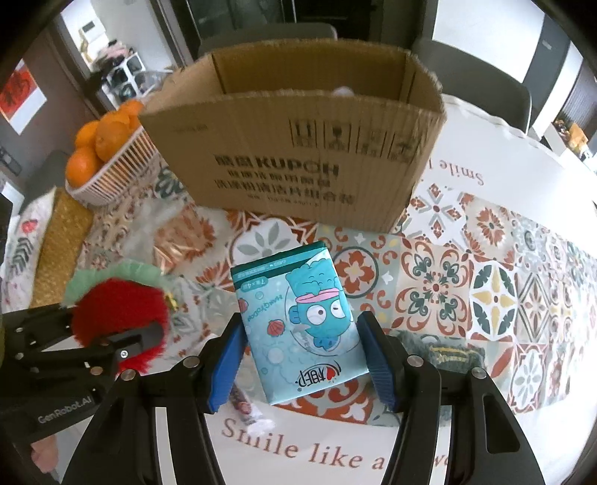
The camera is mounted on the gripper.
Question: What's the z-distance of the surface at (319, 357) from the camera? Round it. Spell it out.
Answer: nine centimetres

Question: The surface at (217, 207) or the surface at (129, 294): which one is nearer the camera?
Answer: the surface at (129, 294)

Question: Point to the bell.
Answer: no bell visible

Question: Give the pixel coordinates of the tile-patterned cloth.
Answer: (466, 276)

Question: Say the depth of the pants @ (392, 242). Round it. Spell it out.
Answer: not found

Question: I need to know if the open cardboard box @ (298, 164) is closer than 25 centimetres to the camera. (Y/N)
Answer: Y

